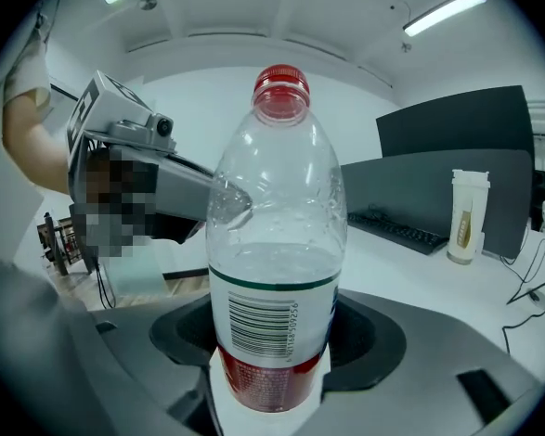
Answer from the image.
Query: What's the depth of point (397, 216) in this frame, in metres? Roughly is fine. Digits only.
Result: 0.4
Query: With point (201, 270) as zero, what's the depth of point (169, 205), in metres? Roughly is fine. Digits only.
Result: -1.4
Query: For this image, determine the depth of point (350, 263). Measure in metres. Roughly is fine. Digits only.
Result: 0.3
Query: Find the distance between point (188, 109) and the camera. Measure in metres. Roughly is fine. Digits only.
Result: 1.2
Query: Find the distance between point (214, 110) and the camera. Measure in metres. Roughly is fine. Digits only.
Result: 1.3
